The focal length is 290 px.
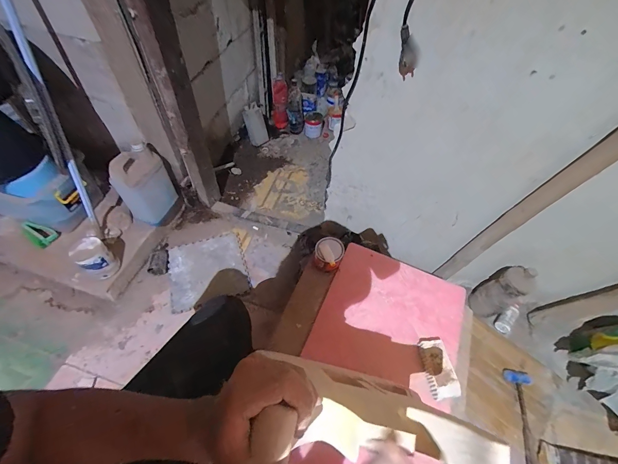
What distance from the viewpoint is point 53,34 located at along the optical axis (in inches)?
33.76

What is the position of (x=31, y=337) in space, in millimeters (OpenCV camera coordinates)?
(-991, 376, 1044)

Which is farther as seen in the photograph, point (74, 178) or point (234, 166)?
point (234, 166)

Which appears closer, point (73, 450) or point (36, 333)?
point (73, 450)

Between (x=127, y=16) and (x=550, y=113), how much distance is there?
1.08 metres

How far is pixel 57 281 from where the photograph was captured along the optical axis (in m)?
1.12

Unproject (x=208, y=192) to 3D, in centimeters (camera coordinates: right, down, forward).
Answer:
(-45.4, -17.8, 132.0)

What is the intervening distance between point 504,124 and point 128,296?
4.398 feet

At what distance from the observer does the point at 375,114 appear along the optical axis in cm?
75.4

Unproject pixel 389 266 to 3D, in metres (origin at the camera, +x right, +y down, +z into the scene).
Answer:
(0.221, 0.095, 0.803)

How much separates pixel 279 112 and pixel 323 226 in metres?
0.85

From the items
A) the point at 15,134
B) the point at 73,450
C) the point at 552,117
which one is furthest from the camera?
the point at 15,134

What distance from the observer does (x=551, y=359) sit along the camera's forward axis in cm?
110.2

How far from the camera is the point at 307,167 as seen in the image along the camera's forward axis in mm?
1603

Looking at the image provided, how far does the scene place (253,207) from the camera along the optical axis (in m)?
1.40

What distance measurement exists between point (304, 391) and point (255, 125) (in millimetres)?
1581

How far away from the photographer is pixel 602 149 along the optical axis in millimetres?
636

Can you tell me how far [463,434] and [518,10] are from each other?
2.250 ft

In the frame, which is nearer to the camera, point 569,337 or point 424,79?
point 424,79

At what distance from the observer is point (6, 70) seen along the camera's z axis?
0.87 meters

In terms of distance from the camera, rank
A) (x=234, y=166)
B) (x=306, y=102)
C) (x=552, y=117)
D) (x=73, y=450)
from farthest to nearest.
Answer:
(x=306, y=102), (x=234, y=166), (x=552, y=117), (x=73, y=450)

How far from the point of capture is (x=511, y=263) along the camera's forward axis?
1.02 metres

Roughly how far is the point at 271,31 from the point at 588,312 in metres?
1.77
